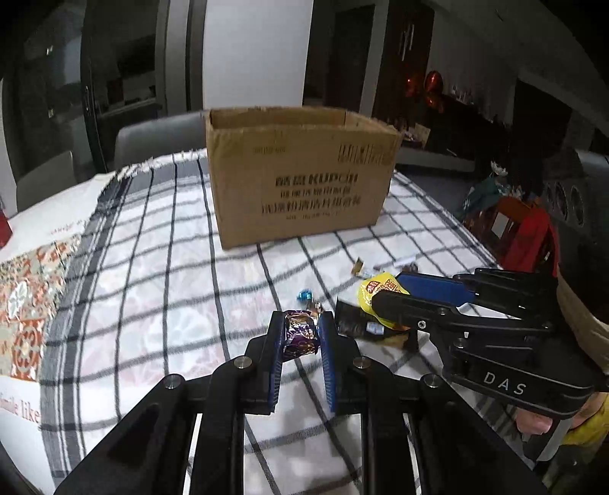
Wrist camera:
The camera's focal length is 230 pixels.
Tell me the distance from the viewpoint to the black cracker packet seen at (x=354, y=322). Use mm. 217 mm.
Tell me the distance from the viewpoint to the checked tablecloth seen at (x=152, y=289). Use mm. 233 mm.
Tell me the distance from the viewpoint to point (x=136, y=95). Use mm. 2058 mm.
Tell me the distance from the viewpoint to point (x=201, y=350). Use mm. 193 mm.
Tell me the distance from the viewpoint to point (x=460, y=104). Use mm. 2029 mm.
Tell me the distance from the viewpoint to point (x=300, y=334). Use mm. 108 mm.
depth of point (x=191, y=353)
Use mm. 189 mm.
